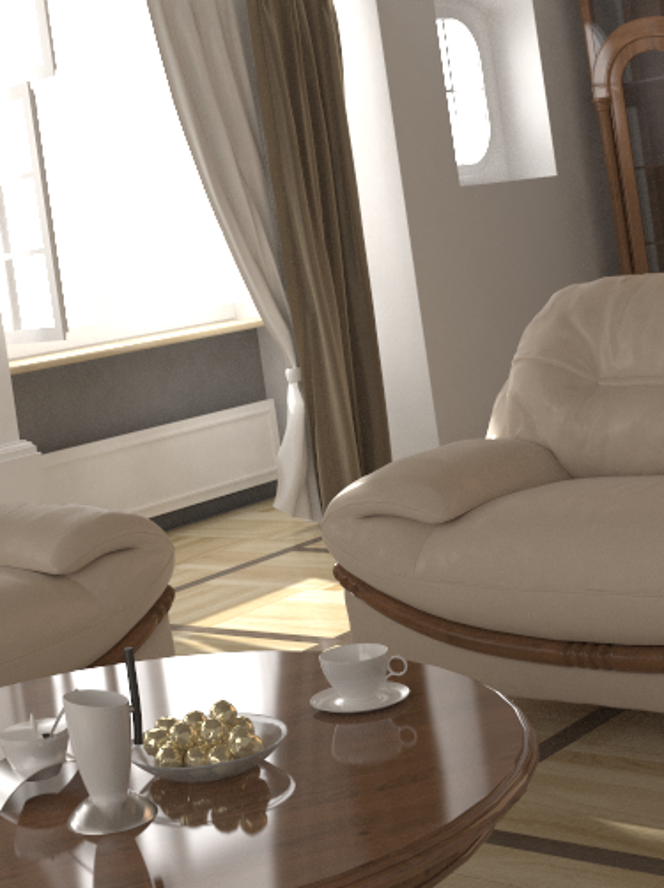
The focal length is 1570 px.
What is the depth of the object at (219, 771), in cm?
216.0
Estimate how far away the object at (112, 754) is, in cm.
201.8
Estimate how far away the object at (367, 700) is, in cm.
236.3
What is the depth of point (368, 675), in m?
2.324
